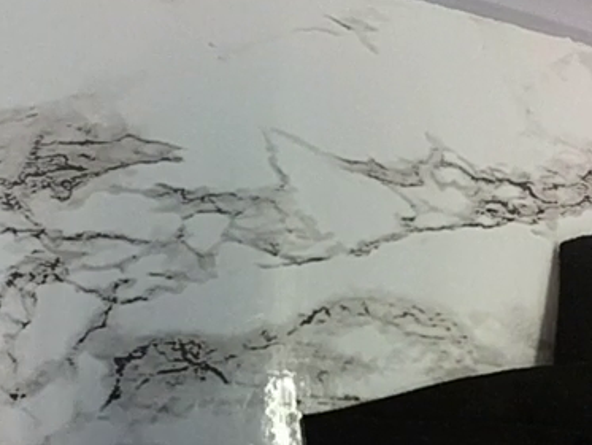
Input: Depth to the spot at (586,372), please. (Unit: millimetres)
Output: approximately 102 millimetres
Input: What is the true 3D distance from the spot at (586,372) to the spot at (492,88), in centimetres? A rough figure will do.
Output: approximately 9 centimetres
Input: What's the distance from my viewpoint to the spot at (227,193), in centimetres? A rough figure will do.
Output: approximately 13 centimetres
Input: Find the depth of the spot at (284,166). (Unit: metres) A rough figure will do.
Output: approximately 0.13 metres
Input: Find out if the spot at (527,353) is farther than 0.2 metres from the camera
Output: nope
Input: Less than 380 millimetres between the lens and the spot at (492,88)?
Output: yep
